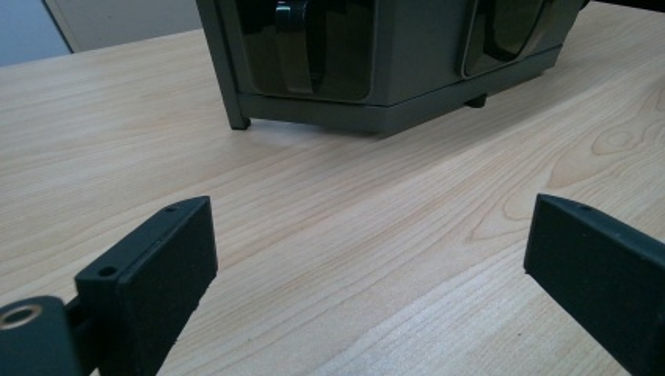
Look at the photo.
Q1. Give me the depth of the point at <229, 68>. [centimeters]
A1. Approx. 21.9 cm.

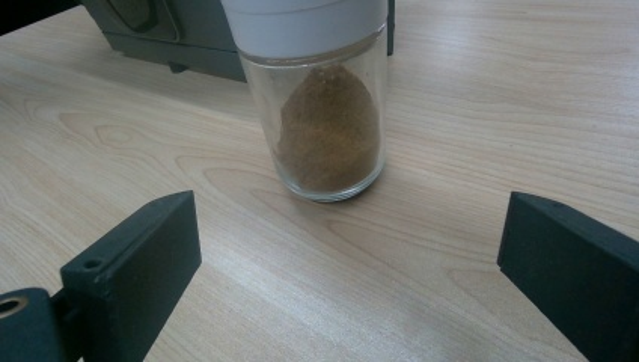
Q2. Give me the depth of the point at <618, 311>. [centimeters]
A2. Approx. 6.1 cm.

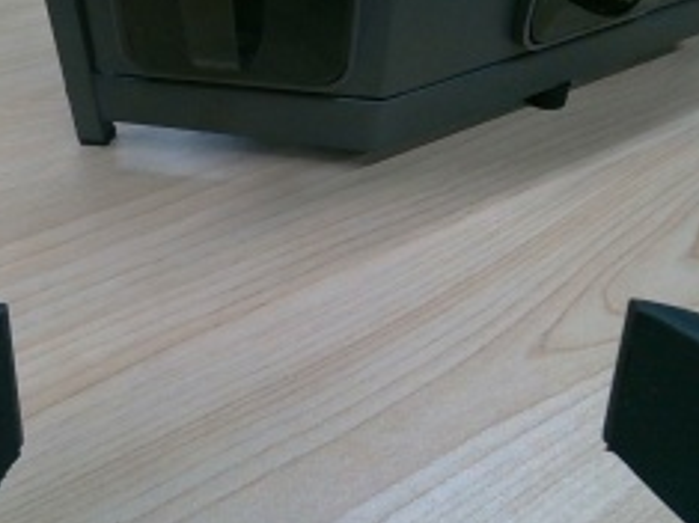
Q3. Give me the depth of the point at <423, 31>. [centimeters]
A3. Approx. 21.8 cm.

